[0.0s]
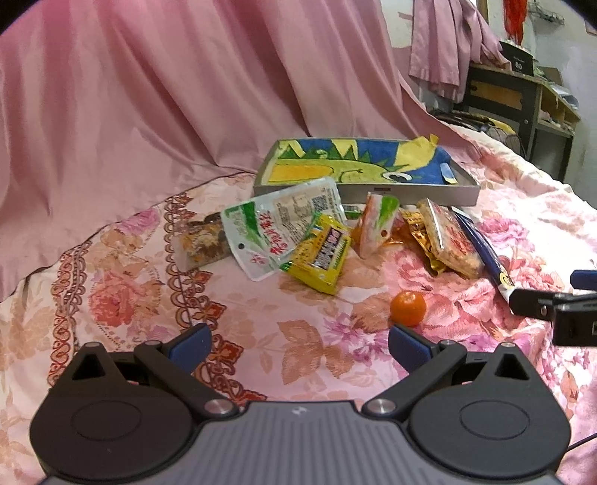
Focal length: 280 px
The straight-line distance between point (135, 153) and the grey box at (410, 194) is 0.523 metres.
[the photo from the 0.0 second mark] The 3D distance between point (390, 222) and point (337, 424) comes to 0.255 metres.
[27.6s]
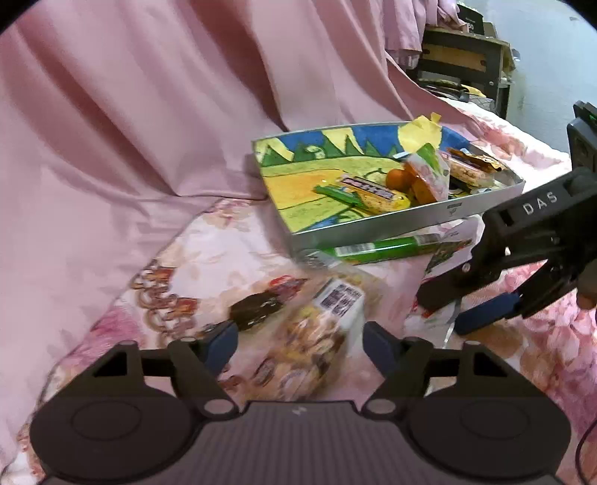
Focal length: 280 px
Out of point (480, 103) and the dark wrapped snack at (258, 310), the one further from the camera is point (480, 103).
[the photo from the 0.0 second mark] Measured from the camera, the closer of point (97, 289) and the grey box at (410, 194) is point (97, 289).
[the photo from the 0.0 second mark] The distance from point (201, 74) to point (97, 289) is 0.430 metres.
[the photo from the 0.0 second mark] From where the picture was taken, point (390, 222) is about 0.281 metres away.
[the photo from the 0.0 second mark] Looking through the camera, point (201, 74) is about 0.425 metres away.
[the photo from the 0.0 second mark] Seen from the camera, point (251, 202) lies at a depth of 0.317 metres.
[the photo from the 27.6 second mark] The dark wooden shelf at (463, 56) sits 0.625 metres from the camera.
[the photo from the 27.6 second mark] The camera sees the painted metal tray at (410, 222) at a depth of 0.267 metres.
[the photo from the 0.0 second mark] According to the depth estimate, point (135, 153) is 0.465 metres from the camera.
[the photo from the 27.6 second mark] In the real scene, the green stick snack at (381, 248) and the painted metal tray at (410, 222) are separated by 0.051 metres, point to point.
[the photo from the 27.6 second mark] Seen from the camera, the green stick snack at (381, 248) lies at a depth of 0.249 metres.
